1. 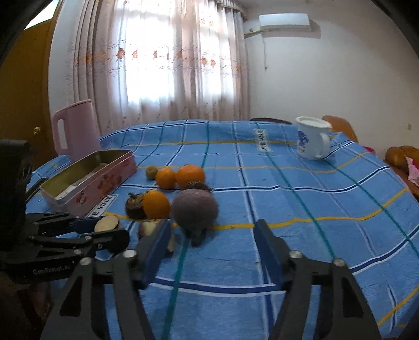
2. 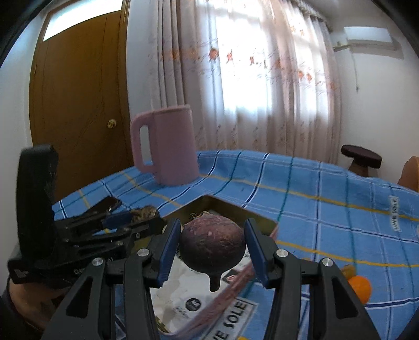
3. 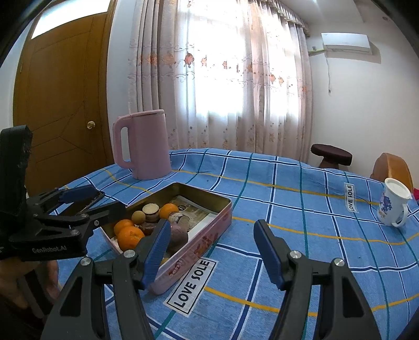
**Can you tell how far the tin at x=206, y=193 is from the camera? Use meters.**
0.313

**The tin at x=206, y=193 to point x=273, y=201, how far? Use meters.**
0.157

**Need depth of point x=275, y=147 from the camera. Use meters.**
1.718

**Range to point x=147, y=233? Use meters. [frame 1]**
0.135

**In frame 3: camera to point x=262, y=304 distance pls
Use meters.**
0.143

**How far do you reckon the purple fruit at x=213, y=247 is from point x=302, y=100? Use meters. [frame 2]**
1.740

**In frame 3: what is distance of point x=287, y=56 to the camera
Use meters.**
1.402

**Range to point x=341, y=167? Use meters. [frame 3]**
1.645

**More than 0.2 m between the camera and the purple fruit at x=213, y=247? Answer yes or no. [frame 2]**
No

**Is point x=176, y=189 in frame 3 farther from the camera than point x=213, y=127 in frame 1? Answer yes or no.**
No

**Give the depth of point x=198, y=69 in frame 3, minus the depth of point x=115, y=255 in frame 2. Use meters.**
0.906

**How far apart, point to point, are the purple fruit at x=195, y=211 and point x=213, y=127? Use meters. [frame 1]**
0.362

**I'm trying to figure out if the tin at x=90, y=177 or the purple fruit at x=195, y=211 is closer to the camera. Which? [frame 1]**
purple fruit

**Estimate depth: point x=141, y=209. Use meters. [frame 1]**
0.190

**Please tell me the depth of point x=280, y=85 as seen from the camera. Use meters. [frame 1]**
1.969

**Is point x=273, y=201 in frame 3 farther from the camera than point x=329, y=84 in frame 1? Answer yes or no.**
No

